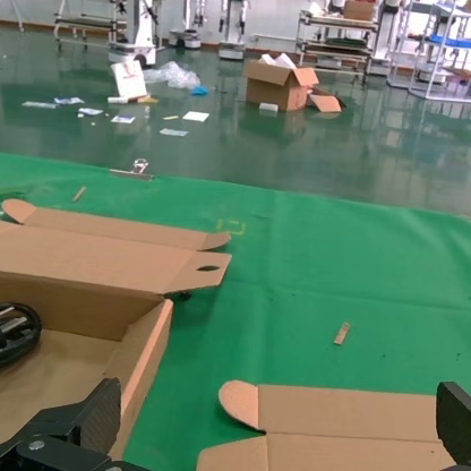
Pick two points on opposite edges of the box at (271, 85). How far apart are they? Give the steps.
Physical span ≈ 58.1 cm
Opposite edges: (246, 82), (308, 91)
Span in the image = sqrt((308 - 246)^2 + (91 - 82)^2) = 63 px
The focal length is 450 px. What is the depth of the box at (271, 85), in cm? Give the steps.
Distance = focal length * physical span / span in the image = 450 * 58.1 / 63 = 415.0 cm
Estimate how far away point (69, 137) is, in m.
3.034
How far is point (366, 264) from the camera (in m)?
0.561
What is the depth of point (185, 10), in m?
5.448
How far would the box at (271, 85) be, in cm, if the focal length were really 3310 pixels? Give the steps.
Distance = focal length * physical span / span in the image = 3310 * 58.1 / 63 = 3052.6 cm
